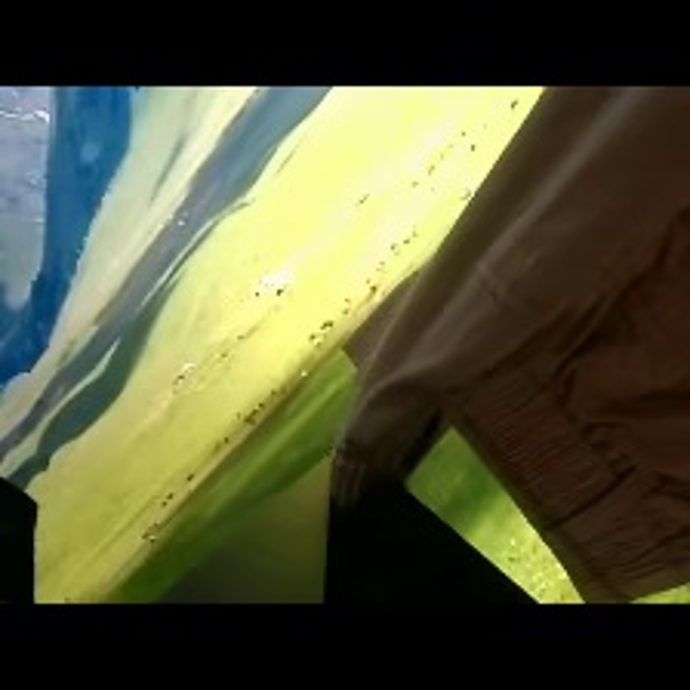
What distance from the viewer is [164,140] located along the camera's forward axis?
1.127 feet

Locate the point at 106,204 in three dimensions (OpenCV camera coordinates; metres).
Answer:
(-0.106, -0.075, 0.365)

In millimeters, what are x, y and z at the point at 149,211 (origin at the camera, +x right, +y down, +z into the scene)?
(-83, -70, 356)

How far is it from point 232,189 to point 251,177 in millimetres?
11

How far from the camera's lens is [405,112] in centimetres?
29.5

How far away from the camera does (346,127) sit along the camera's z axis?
30.6 centimetres

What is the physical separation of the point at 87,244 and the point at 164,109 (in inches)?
3.21

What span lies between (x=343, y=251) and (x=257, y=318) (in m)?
0.055

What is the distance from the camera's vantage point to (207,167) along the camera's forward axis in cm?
33.7

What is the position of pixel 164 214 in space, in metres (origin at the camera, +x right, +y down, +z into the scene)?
(-0.075, -0.068, 0.352)

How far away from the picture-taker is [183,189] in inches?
13.59

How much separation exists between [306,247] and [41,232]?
152 millimetres

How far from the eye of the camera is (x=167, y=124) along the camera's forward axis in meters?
0.341

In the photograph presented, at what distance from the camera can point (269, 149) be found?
1.058ft

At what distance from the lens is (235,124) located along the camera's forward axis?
327 millimetres

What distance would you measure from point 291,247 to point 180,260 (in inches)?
2.37

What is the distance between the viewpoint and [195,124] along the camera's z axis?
0.335 meters

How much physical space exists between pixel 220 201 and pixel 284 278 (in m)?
0.047
